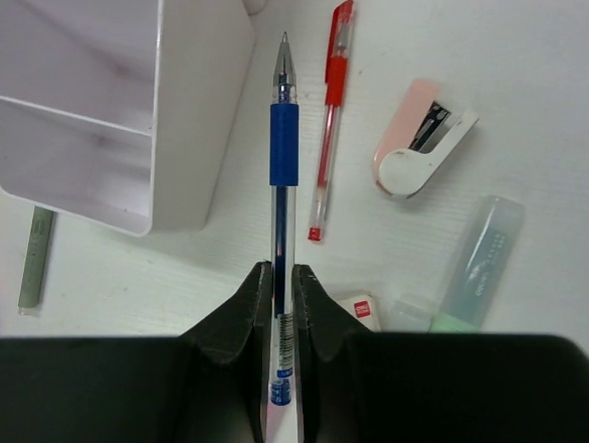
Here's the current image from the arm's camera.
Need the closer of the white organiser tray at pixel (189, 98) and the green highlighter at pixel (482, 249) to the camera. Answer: white organiser tray
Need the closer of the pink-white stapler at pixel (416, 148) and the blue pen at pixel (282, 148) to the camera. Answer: blue pen
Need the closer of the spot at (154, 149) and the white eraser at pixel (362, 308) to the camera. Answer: spot at (154, 149)
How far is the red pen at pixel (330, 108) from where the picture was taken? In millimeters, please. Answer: 243
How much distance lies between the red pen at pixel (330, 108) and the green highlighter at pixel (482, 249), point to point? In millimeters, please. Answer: 120
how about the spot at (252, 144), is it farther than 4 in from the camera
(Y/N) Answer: Y
